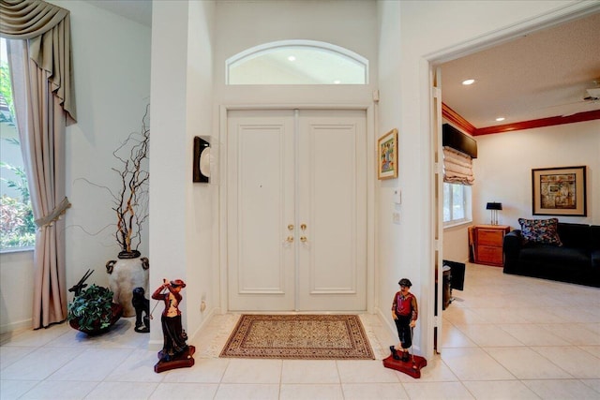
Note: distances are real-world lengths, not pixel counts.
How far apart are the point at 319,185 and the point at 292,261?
0.89 m

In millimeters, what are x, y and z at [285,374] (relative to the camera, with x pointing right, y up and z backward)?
(-105, -1265, -1866)

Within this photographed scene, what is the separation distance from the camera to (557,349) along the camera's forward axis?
2180 mm

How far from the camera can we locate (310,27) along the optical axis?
281cm

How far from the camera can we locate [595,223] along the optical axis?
4.55 m

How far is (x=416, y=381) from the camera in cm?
178

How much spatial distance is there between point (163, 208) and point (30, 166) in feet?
4.91

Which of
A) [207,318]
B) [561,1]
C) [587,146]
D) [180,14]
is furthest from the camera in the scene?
[587,146]

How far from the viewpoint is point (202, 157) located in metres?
2.33

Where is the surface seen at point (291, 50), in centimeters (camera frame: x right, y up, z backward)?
(-10, 169, -289)

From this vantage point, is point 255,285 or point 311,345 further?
point 255,285

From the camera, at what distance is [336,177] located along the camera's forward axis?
2.81 meters

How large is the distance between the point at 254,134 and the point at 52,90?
199 cm

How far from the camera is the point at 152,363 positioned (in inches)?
77.6

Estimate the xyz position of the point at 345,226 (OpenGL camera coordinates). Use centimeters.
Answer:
(50, -29, -282)

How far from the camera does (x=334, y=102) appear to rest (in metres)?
2.77

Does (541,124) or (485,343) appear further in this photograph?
(541,124)

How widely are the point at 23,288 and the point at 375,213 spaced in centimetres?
358

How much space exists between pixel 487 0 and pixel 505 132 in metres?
4.64

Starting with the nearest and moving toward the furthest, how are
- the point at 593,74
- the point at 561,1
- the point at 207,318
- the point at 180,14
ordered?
the point at 561,1
the point at 180,14
the point at 207,318
the point at 593,74

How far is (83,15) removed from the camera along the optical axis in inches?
107

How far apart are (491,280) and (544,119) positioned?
3.43 m

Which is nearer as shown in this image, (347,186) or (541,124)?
(347,186)
